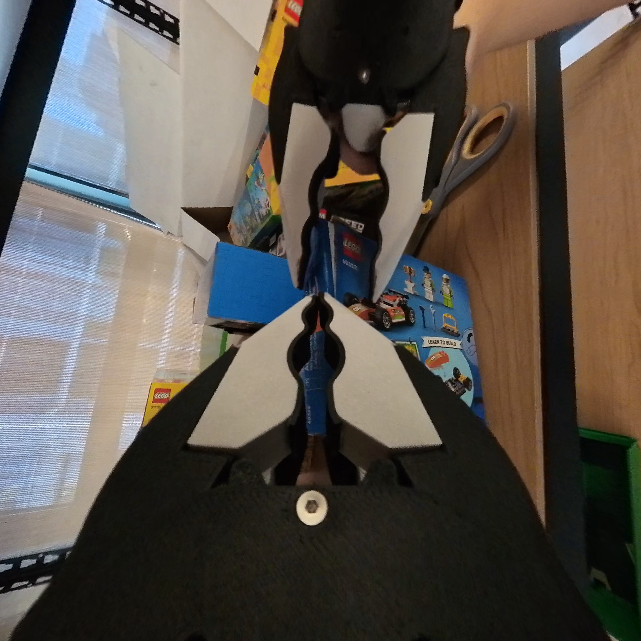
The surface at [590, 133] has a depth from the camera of 61.5cm.
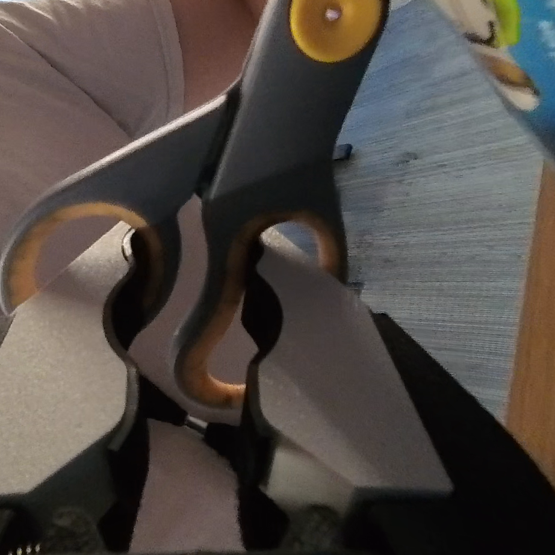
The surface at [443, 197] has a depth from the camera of 173.3cm.
